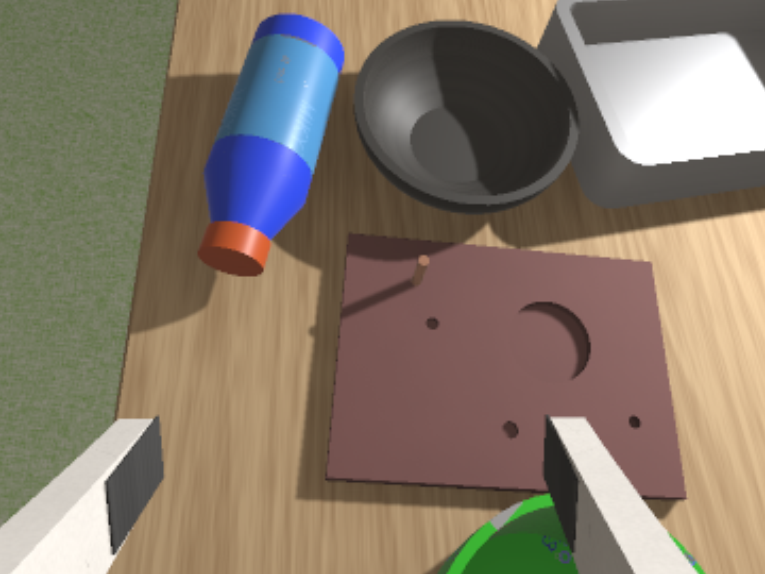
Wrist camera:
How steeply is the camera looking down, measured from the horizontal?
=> Roughly 67°
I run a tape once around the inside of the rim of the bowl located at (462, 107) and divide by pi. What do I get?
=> Roughly 110 millimetres
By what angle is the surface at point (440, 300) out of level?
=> Roughly 0°
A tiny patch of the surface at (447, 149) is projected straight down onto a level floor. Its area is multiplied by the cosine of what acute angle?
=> Roughly 0°
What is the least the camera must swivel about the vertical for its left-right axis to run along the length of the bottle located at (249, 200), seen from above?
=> Roughly 80°
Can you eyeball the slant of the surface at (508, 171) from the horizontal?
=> Roughly 29°
